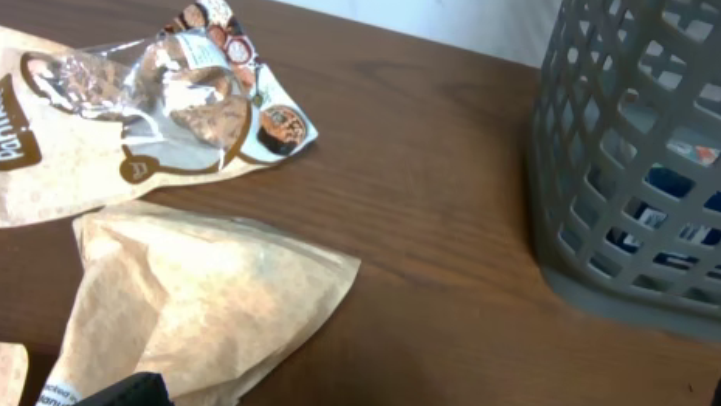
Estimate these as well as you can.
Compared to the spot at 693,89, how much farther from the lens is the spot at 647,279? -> 8.9 centimetres
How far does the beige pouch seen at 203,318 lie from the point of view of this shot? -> 24.1 centimetres
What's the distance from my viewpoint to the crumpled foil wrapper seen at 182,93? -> 35.9 centimetres
